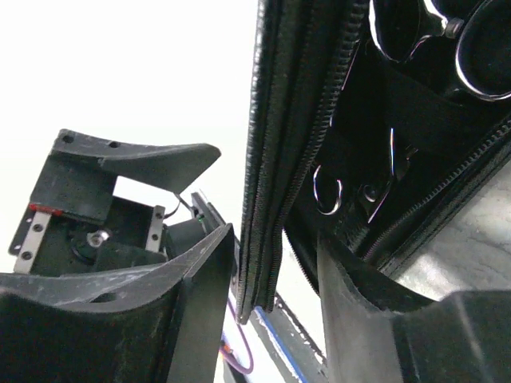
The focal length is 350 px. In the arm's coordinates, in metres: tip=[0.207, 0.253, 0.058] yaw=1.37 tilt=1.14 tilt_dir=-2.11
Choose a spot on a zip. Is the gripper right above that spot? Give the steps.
Zip: at (338, 65)
Spot straight below the gripper: (347, 211)
Offset right in the picture ≈ 0.041 m, after correcting for the viewing angle (in raw pixels, the point is left of the landing spot)
Offset up in the picture ≈ 0.078 m
Picture right, in the arm's axes = (cos(yaw), sin(yaw)) = (cos(1.37), sin(1.37)) = (0.199, 0.980)
Picture up, in the arm's axes = (-sin(yaw), cos(yaw)) = (-0.980, 0.199)
Move = offset right · picture right + offset up · picture up = 0.041 · (0.199, 0.980) + 0.078 · (-0.980, 0.199) = (-0.068, 0.056) m
Target = tip + move = (0.207, 0.253) + (-0.068, 0.056) = (0.139, 0.309) m
Distance to move = √((-0.068)² + 0.056²) = 0.088 m
Lined up (within 0.02 m)? 0.088 ≥ 0.02, so no
